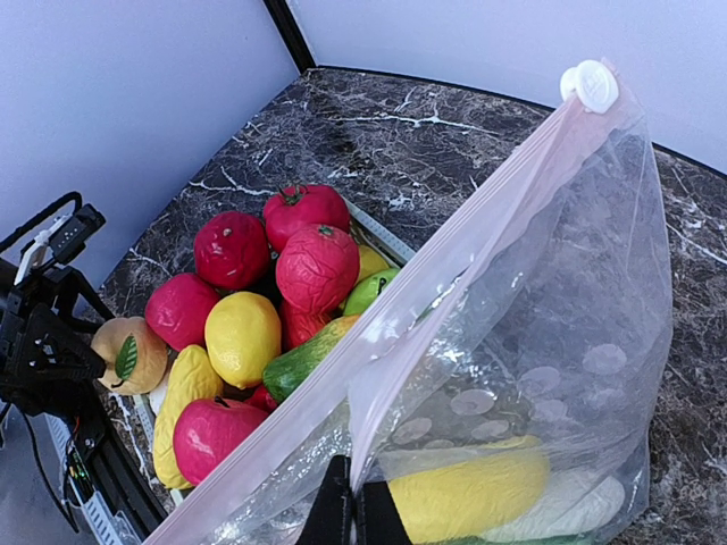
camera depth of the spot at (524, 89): 49.6 cm
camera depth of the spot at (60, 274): 29.9 cm
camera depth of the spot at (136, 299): 53.8 cm
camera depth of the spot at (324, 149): 56.7 cm
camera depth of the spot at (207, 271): 32.5 cm
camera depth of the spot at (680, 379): 25.8 cm
